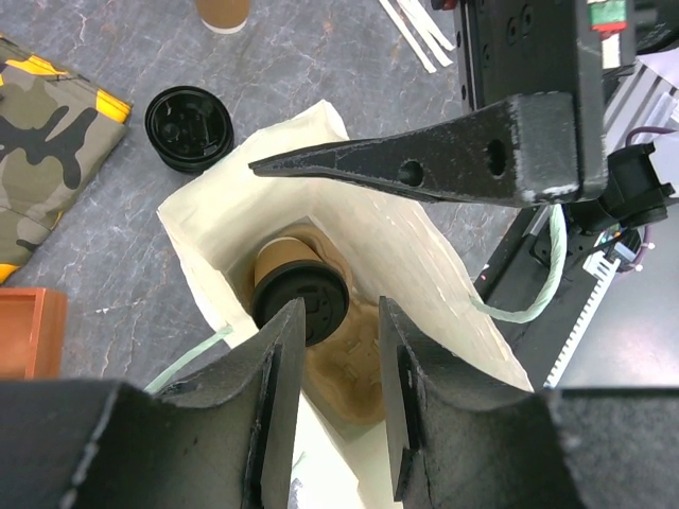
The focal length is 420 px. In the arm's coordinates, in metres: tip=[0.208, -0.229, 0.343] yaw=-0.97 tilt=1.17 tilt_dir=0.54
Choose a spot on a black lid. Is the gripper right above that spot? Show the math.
Black lid: at (189, 129)
Going straight down, the gripper lands at: (299, 354)
Error right in the image ≈ -0.134 m
Error up in the image ≈ 0.243 m
Image right, in the arm's axes = (cos(yaw), sin(yaw)) = (cos(-0.97), sin(-0.97)) = (0.565, -0.825)
Image up, in the arm's axes = (-sin(yaw), cos(yaw)) = (0.825, 0.565)
Move = error right × image right + error up × image up = -0.134 × (0.565, -0.825) + 0.243 × (0.825, 0.565) = (0.125, 0.248) m
Target = tip + move = (0.208, -0.229) + (0.125, 0.248) = (0.333, 0.019) m
Distance to move = √(0.125² + 0.248²) = 0.278 m
Lined up (within 0.02 m)? 0.278 ≥ 0.02, so no
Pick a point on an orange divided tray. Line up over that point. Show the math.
Orange divided tray: at (32, 312)
Going straight down, the gripper lands at: (299, 354)
Error right in the image ≈ -0.279 m
Error up in the image ≈ 0.039 m
Image right, in the arm's axes = (cos(yaw), sin(yaw)) = (cos(-0.97), sin(-0.97)) = (0.565, -0.825)
Image up, in the arm's axes = (-sin(yaw), cos(yaw)) = (0.825, 0.565)
Move = error right × image right + error up × image up = -0.279 × (0.565, -0.825) + 0.039 × (0.825, 0.565) = (-0.125, 0.252) m
Target = tip + move = (0.208, -0.229) + (-0.125, 0.252) = (0.083, 0.023) m
Distance to move = √((-0.125)² + 0.252²) = 0.281 m
Lined up to begin with (within 0.02 m)? 0.281 ≥ 0.02, so no
